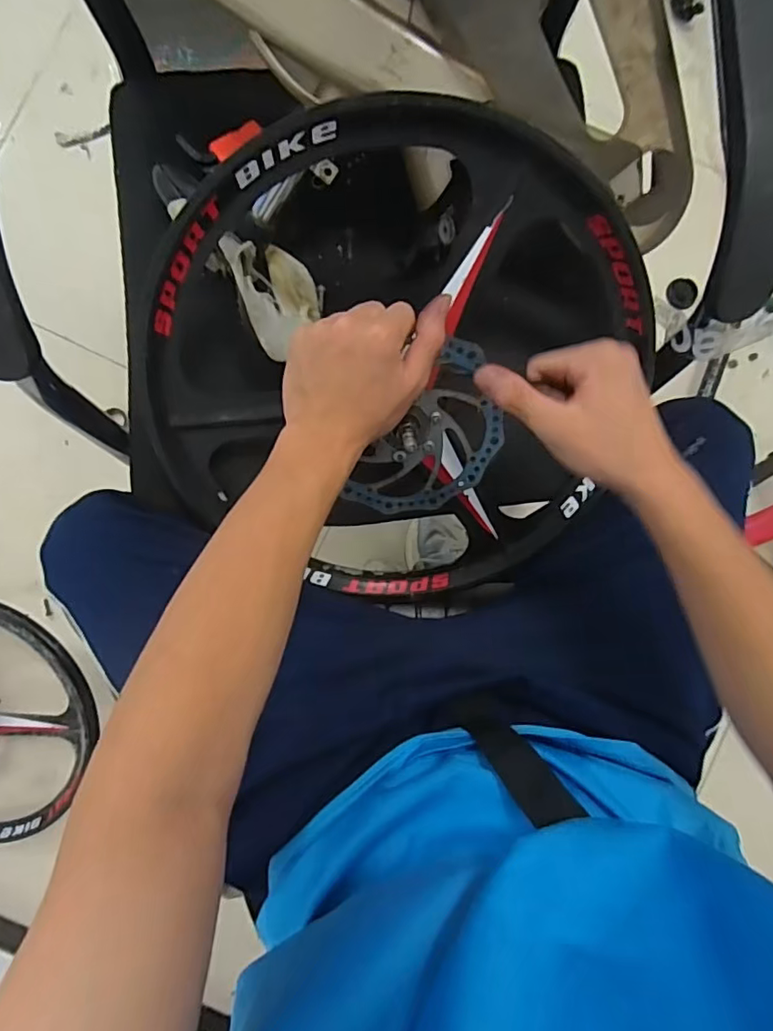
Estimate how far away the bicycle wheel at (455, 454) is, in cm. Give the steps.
Edges: (144, 347), (655, 347)
Real span ≈ 41.6 cm
Span in pixels = 655 − 144 = 511 px
Focal length ≈ 550 px
Distance = focal length × real span ÷ span in pixels = 550 × 41.6 ÷ 511 = 44.8 cm
